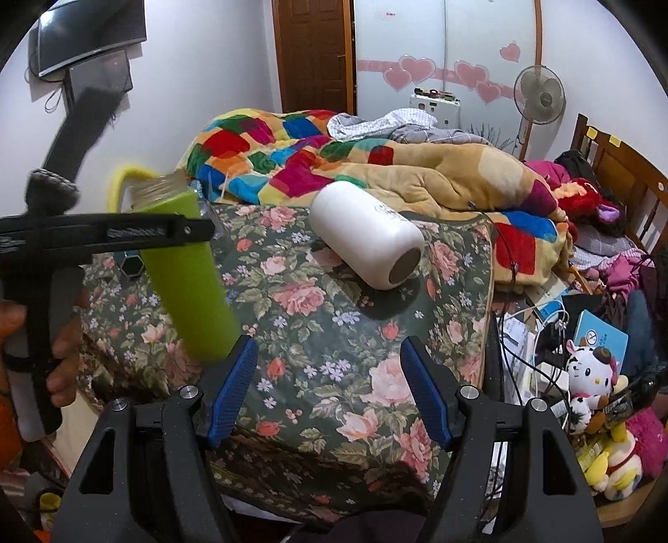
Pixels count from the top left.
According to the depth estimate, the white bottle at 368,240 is 252mm from the camera.
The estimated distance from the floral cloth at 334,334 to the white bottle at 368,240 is 102mm.
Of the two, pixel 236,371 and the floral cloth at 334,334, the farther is the floral cloth at 334,334.
